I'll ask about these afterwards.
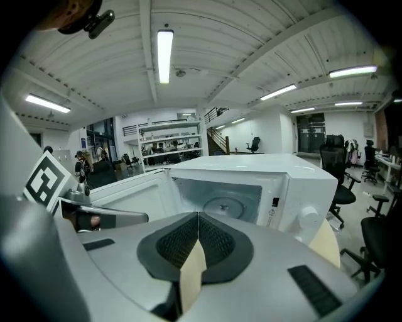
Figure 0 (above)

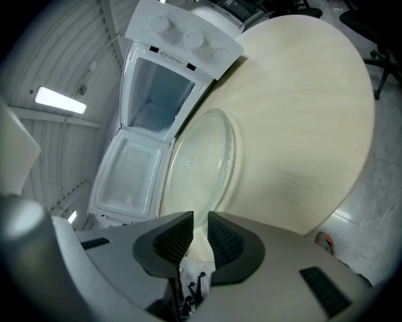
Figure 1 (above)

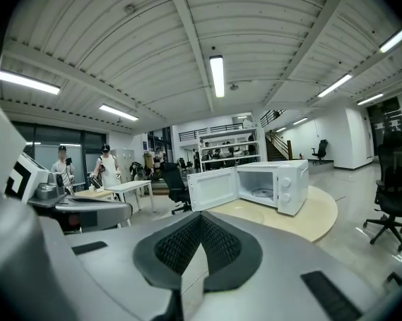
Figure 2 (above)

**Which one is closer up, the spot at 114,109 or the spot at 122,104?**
The spot at 114,109

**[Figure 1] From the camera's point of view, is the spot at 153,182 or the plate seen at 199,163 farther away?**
The spot at 153,182

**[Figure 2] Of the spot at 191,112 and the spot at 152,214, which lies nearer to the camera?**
The spot at 152,214

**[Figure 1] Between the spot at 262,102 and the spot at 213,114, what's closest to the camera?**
The spot at 262,102

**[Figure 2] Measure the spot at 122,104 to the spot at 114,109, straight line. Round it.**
0.5 meters

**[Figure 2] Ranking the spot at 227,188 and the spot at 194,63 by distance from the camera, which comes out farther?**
The spot at 194,63

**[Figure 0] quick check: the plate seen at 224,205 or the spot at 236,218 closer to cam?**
The spot at 236,218

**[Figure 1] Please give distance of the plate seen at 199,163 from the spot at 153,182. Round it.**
0.3 meters

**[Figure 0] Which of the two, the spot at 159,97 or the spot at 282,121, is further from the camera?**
The spot at 282,121

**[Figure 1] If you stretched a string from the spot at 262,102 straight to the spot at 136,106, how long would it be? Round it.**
0.5 meters

